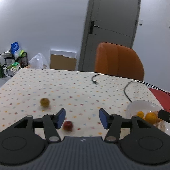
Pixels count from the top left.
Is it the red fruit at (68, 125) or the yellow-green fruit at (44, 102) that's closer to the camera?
red fruit
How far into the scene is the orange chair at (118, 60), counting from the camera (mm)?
662
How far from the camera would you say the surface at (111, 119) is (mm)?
99
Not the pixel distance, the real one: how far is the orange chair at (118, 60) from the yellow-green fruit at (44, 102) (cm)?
58.8
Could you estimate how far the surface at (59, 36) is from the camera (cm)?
143.8
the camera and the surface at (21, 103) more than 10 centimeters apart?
yes
